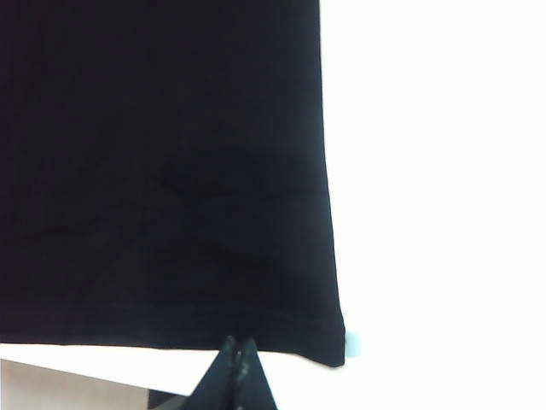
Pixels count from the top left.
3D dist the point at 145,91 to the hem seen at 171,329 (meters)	0.144
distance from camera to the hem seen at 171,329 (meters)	0.223
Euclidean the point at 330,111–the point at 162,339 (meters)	0.161
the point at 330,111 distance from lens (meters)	0.215
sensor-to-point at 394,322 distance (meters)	0.197
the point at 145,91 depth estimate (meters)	0.242
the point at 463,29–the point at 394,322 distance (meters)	0.155
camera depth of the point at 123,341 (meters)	0.231
